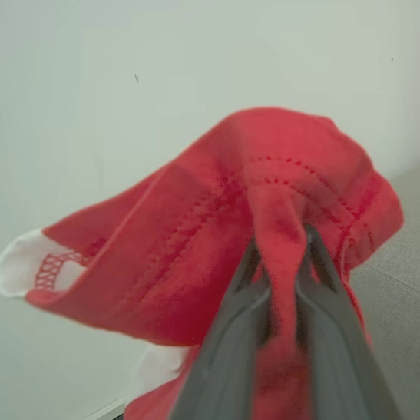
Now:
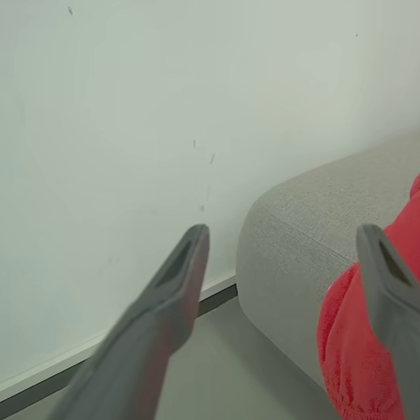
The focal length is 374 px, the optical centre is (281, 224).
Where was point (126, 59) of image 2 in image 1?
[181, 116]
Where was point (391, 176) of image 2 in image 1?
out of view
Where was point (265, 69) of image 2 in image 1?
[305, 106]
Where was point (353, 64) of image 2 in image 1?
[389, 89]
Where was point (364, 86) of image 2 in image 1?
[401, 107]
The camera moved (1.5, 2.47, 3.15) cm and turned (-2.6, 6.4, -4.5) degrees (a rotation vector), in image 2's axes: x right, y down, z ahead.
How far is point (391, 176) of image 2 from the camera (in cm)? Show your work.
In image 1: out of view, so can't triangulate
Estimated depth ≈ 62.9 cm
